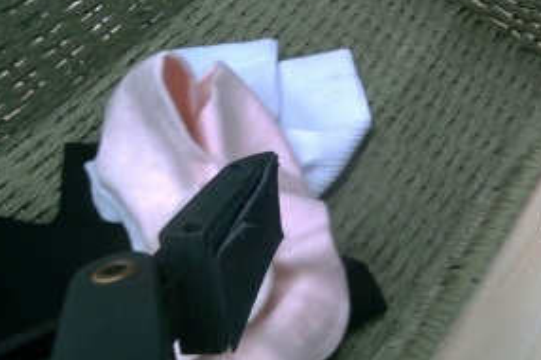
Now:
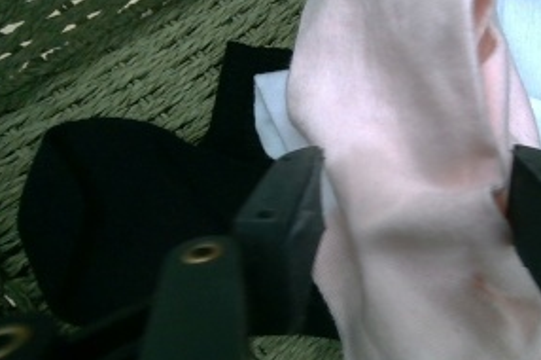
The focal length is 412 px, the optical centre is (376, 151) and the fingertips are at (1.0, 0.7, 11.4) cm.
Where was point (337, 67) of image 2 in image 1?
[130, 138]
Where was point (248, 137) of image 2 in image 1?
[86, 209]
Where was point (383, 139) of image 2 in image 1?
[160, 176]
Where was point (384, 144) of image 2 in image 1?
[162, 179]
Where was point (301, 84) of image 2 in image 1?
[107, 157]
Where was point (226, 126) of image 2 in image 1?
[70, 206]
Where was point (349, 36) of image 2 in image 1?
[133, 116]
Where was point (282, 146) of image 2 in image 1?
[111, 209]
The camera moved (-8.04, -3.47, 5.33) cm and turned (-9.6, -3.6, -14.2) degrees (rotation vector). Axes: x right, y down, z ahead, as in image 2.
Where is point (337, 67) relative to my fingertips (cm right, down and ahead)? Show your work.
In image 1: (130, 138)
Lens distortion: small
Without the rotation = (130, 138) rotated by (9.6, 3.6, 14.2) degrees = (176, 13)
Shift in x = 176 - 337 = -161 px
Pixels from centre = 176 - 376 = -200 px
Depth = (focal length × move right - pixels from centre × move ahead) / shift = (412 × (-8.04) - (-200) × 5.33) / (-161) = (-3312.48 - (-1066)) / (-161) = -2246.48 / (-161) = 14.0 cm
Right of the camera = (x - centre x) × depth / focal length = (337 - 376) × 14.0 / 412 = -1.3 cm
Down from the camera = (y - centre y) × depth / focal length = (67 - 151) × 14.0 / 412 = -2.9 cm
From the fingertips = (right, down, depth) - fingertips = (-1.3, -2.9, 14.0) - (1.0, 0.7, 11.4) = (-2.3, -3.6, 2.6) cm
Between the fingers? no
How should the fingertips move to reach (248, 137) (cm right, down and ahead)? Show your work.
In image 1: (86, 209)
Lens distortion: small
Without the rotation = (86, 209) rotated by (9.6, 3.6, 14.2) degrees = (125, 72)
Shift in x = 125 - 248 = -123 px
Pixels from centre = 125 - 376 = -251 px
Depth = (focal length × move right - pixels from centre × move ahead) / shift = (412 × (-8.04) - (-251) × 5.33) / (-123) = (-3312.48 - (-1337.83)) / (-123) = -1974.65 / (-123) = 16.1 cm
Right of the camera = (x - centre x) × depth / focal length = (248 - 376) × 16.1 / 412 = -5.0 cm
Down from the camera = (y - centre y) × depth / focal length = (137 - 151) × 16.1 / 412 = -0.5 cm
From the fingertips = (right, down, depth) - fingertips = (-5.0, -0.5, 16.1) - (1.0, 0.7, 11.4) = (-6.0, -1.2, 4.7) cm
Between the fingers? no
